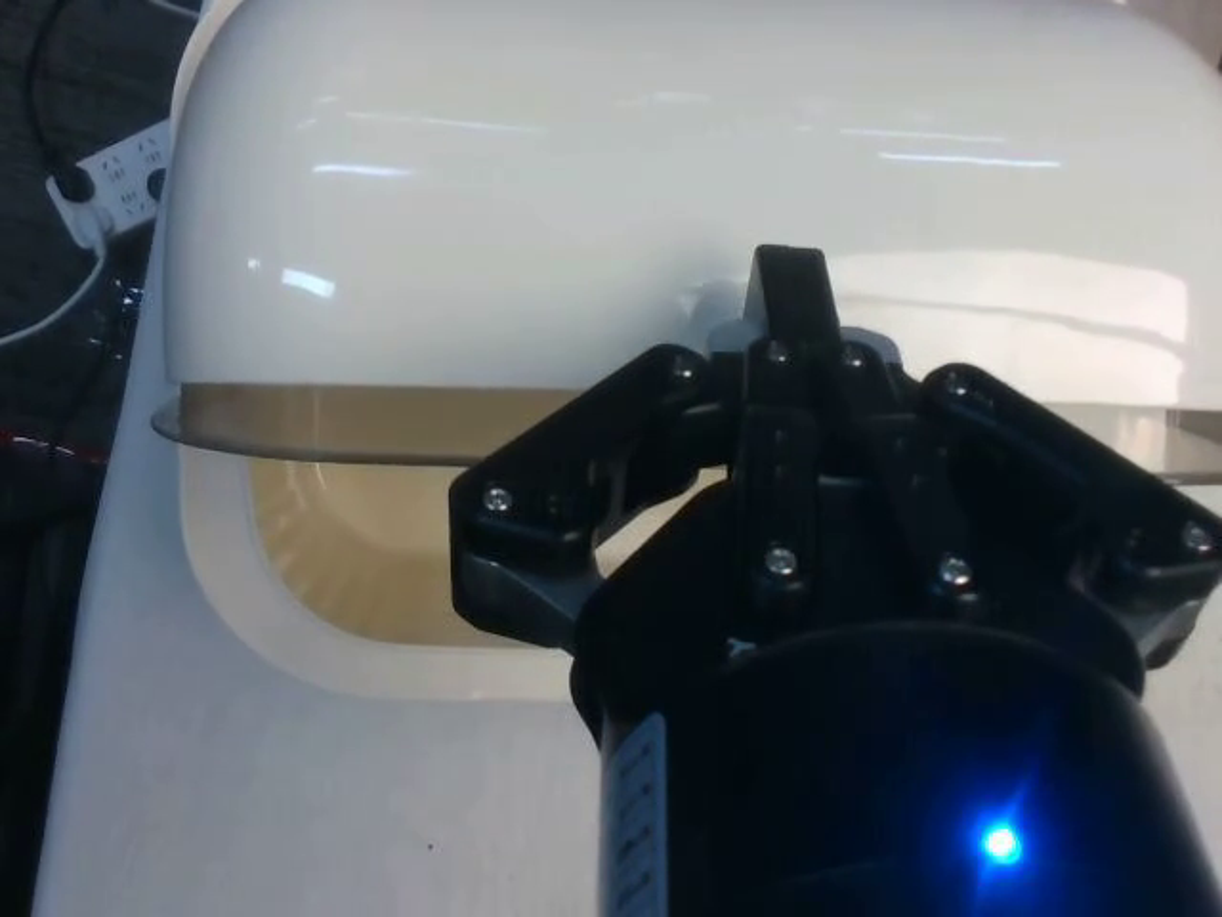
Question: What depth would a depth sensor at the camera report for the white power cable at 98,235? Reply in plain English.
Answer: The white power cable at 98,235 is at a depth of 126 centimeters.

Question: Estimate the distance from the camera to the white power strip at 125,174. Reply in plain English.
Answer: In camera coordinates, the white power strip at 125,174 has a depth of 125 centimeters.

